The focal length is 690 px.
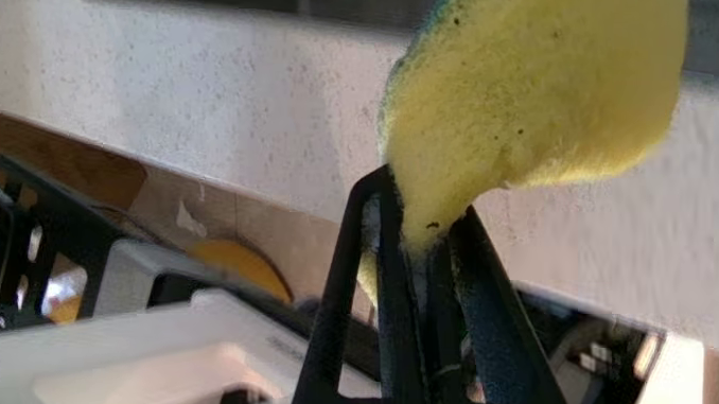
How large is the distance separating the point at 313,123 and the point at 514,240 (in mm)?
121

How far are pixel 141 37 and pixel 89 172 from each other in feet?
4.676

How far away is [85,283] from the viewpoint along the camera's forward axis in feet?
1.779

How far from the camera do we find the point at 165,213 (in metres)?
1.881

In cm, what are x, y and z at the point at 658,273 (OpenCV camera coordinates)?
(12.0, 2.9, 27.7)

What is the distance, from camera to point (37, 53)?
487mm

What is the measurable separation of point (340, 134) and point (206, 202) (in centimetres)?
148.1

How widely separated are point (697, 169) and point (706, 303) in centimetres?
5.4

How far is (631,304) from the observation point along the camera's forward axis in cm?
28.6

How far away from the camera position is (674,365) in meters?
0.932

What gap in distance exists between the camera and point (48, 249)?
572mm

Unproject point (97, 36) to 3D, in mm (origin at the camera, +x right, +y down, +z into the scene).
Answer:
(-171, -108, 444)

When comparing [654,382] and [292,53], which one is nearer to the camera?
[292,53]

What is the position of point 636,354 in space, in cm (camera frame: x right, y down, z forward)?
(41.7, 23.0, 102.9)

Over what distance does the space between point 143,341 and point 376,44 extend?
204 millimetres

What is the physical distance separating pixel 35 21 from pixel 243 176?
211mm

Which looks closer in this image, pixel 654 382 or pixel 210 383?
pixel 210 383

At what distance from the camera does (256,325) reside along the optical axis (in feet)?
1.479

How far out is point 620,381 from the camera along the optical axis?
1.049 m

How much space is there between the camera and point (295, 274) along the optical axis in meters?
1.660
